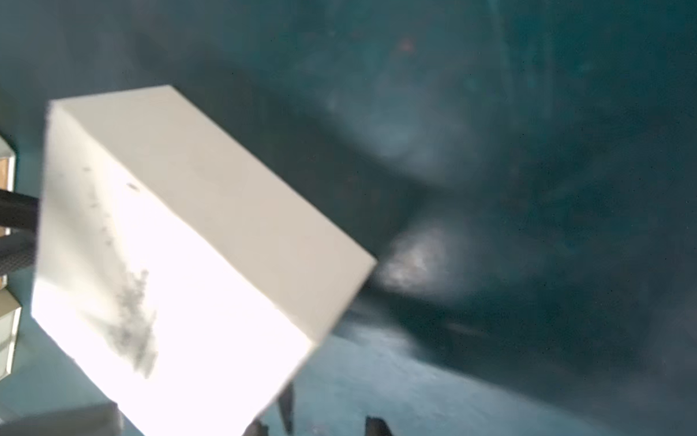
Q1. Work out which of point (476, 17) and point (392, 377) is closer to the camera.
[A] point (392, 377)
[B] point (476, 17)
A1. [B] point (476, 17)

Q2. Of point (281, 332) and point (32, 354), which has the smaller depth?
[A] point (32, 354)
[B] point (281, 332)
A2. [B] point (281, 332)

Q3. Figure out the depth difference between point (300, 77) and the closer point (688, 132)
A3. 0.8 inches

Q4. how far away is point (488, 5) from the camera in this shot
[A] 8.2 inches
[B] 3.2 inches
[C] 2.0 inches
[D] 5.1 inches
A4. [B] 3.2 inches

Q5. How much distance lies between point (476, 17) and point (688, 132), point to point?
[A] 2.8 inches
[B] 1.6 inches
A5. [B] 1.6 inches

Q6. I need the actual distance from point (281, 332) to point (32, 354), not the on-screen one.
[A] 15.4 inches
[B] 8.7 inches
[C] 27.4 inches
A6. [B] 8.7 inches

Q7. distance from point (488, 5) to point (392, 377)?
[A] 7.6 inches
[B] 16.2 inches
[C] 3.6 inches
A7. [C] 3.6 inches

